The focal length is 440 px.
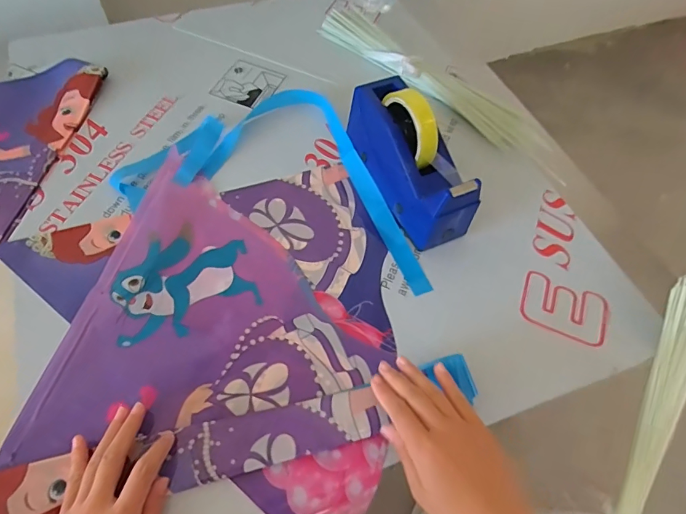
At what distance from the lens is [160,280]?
1.570ft

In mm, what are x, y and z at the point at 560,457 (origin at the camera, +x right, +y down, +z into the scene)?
(438, 406, 923)

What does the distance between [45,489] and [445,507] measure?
33.9 centimetres

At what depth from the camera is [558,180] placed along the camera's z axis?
2.015 ft

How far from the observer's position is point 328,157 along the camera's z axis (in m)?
0.605

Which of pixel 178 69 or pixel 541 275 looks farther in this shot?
pixel 178 69

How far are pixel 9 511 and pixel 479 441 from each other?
1.307ft

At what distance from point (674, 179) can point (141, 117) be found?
138.7 cm

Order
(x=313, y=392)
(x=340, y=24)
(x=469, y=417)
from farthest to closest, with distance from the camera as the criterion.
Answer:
(x=340, y=24), (x=313, y=392), (x=469, y=417)

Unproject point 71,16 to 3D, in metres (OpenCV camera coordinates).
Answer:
(-0.453, -0.401, 0.693)

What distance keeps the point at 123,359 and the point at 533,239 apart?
0.495 m

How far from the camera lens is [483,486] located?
0.334 m

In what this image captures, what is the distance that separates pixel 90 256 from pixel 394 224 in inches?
14.32

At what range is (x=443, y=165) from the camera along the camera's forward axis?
1.682 ft

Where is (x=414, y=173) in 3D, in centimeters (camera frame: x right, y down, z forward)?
(8.2, -9.6, 51.0)

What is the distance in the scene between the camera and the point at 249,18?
0.746 metres

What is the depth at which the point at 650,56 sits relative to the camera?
1.661 m

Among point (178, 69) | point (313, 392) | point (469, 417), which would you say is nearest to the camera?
point (469, 417)

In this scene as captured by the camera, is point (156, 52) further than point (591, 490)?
No

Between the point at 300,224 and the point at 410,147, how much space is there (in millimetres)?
159

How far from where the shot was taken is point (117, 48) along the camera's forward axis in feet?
2.131

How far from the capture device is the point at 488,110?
671 millimetres

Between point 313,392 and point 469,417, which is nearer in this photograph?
point 469,417
